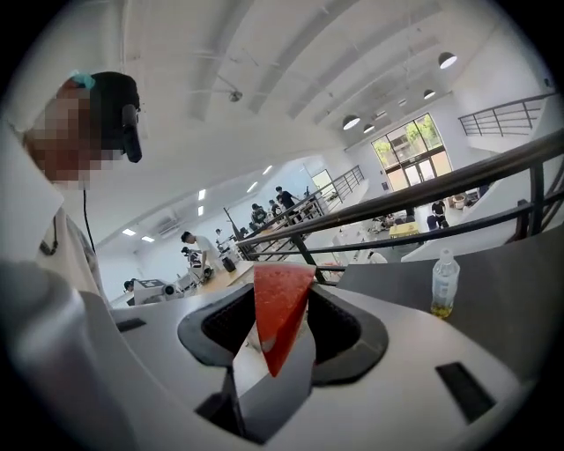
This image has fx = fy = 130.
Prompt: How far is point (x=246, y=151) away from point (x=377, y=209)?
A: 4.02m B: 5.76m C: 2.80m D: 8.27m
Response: C

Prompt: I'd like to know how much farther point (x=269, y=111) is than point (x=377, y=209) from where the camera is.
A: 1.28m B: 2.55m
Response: B

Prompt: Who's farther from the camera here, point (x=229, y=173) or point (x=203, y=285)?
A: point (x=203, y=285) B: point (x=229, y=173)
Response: B

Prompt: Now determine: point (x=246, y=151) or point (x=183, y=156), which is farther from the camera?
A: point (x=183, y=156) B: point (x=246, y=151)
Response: B

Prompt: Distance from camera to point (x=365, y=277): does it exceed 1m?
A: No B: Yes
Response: A

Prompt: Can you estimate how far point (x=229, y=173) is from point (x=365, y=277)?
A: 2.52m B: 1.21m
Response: A

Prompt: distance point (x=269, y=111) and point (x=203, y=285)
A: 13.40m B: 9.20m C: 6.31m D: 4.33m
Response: D

